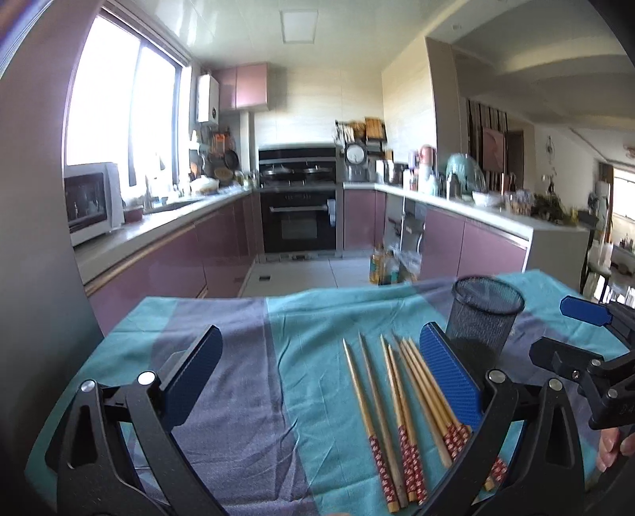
Weighing point (199, 374) against point (299, 299) for camera distance, the nearer is point (199, 374).
Weighing point (379, 315) against point (444, 385) for camera distance, the nearer is point (444, 385).
Weighing point (419, 422) against point (307, 374) for camera distance, the nearer is point (419, 422).
